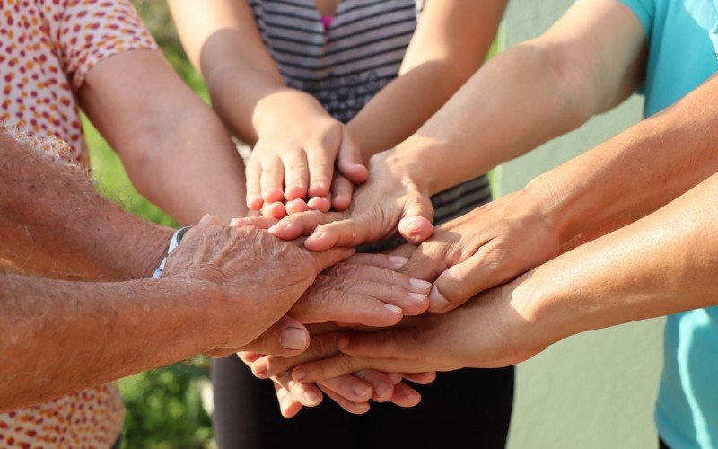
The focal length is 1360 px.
### Need depth of the silver bracelet at x=170, y=250 from the camera.
1.22 m.

